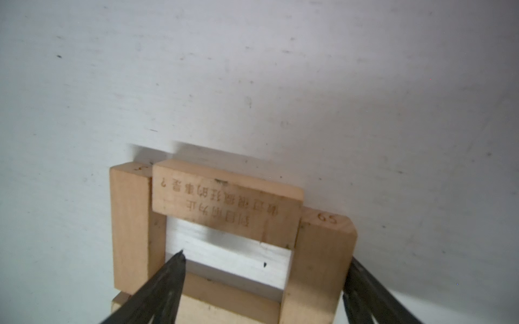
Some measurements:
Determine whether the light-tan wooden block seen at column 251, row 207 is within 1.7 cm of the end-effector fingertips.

no

